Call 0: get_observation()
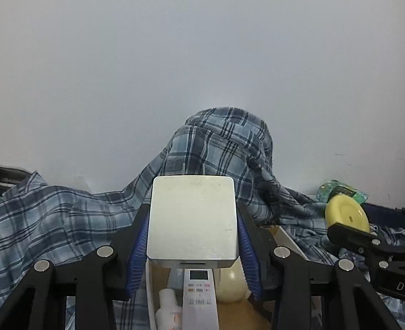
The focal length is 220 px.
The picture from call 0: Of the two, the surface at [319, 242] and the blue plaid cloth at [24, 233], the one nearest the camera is the blue plaid cloth at [24, 233].
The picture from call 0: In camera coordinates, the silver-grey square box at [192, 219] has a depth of 110mm.
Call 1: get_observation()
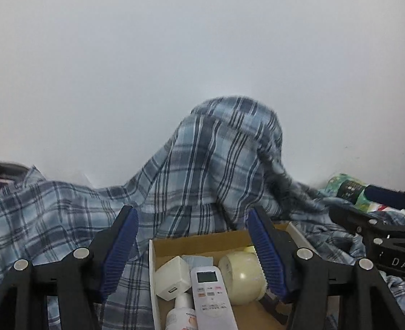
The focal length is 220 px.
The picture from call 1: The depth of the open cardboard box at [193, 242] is 331mm.
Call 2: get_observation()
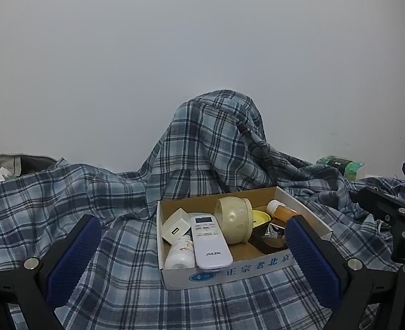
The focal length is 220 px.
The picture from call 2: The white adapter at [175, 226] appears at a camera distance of 327mm.
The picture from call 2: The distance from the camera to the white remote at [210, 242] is 270mm.
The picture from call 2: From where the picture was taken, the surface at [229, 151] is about 407mm away.
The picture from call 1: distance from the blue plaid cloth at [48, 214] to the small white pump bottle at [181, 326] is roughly 234mm
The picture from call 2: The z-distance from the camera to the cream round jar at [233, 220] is 306mm.
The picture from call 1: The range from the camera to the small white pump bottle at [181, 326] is 192mm.
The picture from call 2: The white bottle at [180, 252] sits 256mm from the camera.
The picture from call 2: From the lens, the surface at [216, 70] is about 516mm away.
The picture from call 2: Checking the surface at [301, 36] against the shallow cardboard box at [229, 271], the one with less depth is the shallow cardboard box at [229, 271].
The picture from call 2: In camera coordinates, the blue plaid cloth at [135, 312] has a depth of 207mm.
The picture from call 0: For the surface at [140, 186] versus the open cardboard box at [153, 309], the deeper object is the surface at [140, 186].
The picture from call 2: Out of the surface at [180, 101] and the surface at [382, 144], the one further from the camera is the surface at [382, 144].
